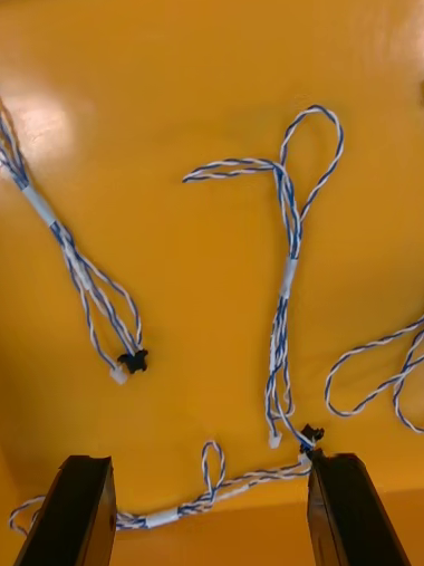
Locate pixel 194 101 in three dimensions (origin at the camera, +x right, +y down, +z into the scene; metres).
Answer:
(-0.007, -0.074, 0.174)

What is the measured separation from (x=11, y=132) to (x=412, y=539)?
26.5 centimetres

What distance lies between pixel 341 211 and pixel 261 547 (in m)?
0.175

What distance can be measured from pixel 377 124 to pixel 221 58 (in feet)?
0.224

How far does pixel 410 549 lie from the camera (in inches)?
8.53

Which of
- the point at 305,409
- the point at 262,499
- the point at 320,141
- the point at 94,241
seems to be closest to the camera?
the point at 320,141

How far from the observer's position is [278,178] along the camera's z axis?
18.0cm

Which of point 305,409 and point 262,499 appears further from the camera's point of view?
point 262,499

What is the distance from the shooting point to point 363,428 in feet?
0.742

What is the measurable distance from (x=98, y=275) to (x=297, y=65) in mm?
123

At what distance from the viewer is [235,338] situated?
21.1 cm

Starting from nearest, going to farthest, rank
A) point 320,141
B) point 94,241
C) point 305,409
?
point 320,141
point 94,241
point 305,409

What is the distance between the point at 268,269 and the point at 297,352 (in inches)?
1.74

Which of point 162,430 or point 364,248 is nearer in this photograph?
point 364,248

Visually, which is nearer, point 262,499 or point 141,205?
point 141,205

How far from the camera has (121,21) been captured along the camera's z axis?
0.165 meters

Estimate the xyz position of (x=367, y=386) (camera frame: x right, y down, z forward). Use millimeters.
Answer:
(76, 50, 217)

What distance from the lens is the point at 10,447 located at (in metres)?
0.242

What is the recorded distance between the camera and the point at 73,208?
0.193 metres

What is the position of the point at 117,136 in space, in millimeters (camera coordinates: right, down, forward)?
(-40, -61, 181)

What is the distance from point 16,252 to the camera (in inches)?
7.94

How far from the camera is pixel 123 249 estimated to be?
0.198 metres

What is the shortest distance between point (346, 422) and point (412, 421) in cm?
3.3
